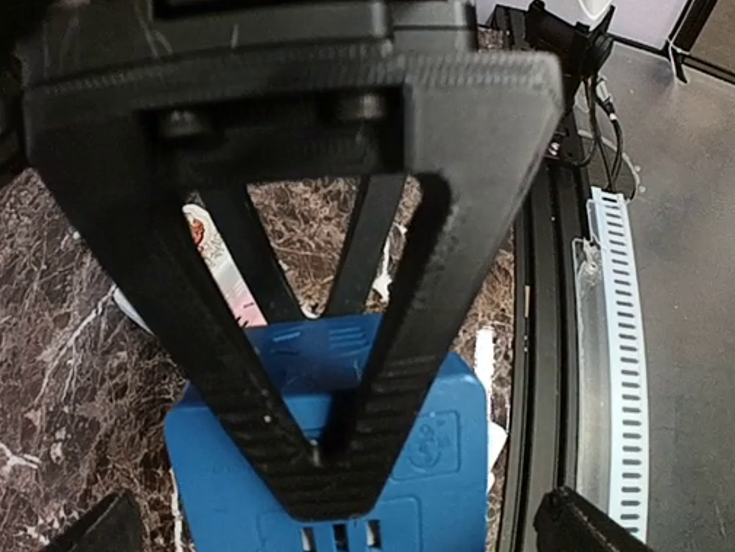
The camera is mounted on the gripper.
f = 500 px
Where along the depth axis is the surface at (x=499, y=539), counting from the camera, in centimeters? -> 31.4 centimeters
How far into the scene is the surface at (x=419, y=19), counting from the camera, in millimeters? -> 78 millimeters
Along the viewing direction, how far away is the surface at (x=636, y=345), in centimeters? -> 39.4 centimeters
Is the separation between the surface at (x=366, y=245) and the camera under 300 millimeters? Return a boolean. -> true
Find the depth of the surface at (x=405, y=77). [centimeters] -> 5.0 centimeters
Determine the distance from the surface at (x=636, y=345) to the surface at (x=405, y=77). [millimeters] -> 423 millimeters
